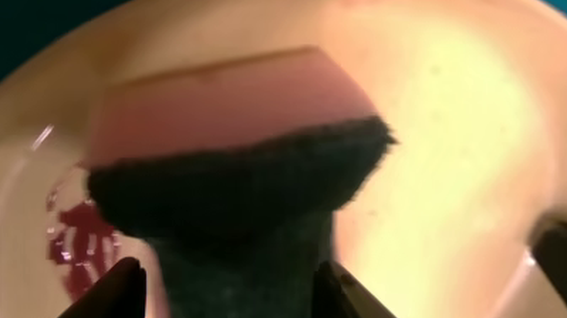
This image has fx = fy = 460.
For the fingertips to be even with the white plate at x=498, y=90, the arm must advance 0.035m.
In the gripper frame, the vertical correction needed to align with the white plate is 0.028m up.
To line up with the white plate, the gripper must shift right.
